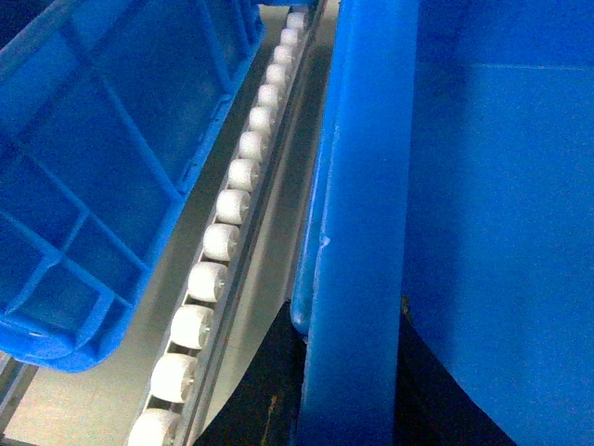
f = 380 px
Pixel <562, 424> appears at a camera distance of 7.4 inches.
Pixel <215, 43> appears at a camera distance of 13.7 inches.
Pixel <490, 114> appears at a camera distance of 9.7 inches.
